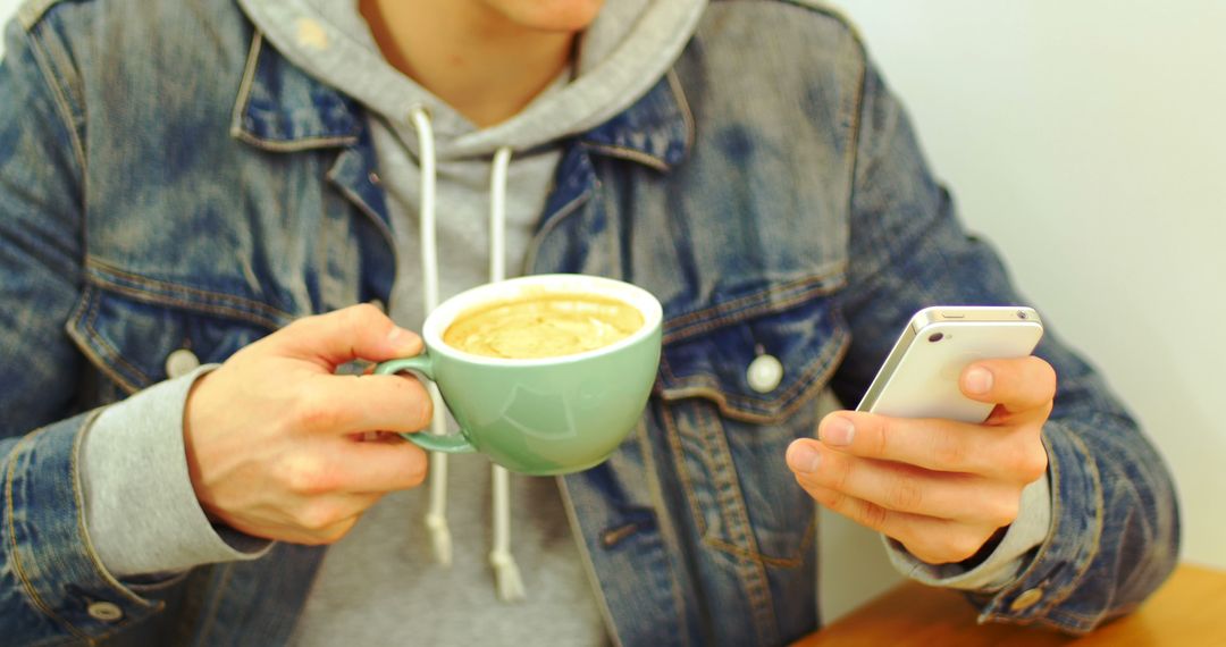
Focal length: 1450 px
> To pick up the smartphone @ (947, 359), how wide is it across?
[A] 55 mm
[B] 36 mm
A
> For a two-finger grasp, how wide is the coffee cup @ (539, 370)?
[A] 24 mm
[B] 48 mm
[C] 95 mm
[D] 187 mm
C
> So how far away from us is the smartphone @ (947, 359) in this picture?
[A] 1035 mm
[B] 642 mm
B
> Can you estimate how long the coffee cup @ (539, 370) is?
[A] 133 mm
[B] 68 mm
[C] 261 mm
A
